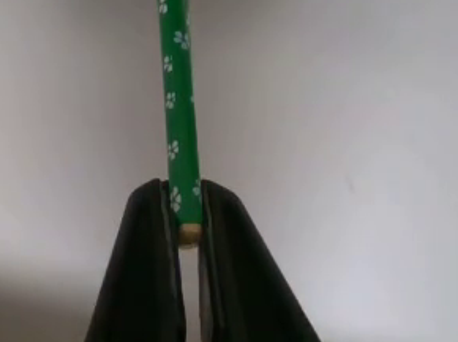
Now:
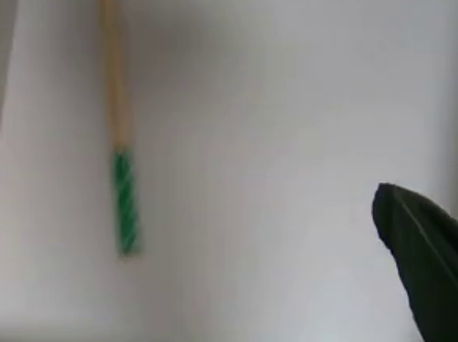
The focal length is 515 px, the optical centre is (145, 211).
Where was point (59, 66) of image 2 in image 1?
out of view
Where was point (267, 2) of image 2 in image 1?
out of view
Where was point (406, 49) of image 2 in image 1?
out of view
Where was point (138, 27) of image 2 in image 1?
out of view
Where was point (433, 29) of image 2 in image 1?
out of view
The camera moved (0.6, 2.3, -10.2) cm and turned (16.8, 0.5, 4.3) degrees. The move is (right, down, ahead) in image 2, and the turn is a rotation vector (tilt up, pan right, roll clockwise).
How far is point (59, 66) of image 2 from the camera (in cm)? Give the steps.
Match in image 1: out of view, so can't triangulate
Depth by eye ≈ 36.4 cm
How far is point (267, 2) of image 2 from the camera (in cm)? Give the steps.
Match in image 1: out of view, so can't triangulate
Depth by eye ≈ 36.3 cm
